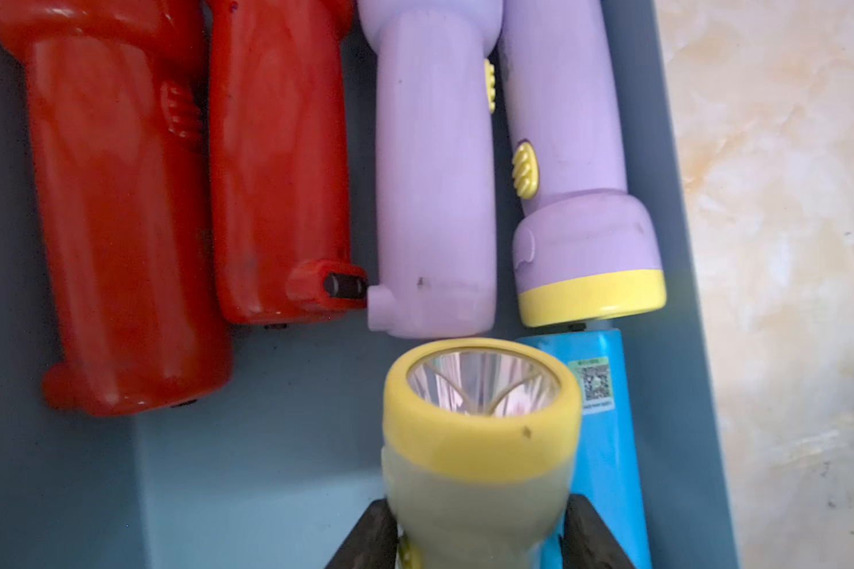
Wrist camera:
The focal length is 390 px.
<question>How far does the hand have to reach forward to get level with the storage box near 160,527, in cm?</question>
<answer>1.5 centimetres</answer>
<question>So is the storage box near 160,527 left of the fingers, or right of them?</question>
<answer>left</answer>
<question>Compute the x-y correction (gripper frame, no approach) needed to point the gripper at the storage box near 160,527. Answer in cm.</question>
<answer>left: 9.7 centimetres, down: 2.3 centimetres</answer>
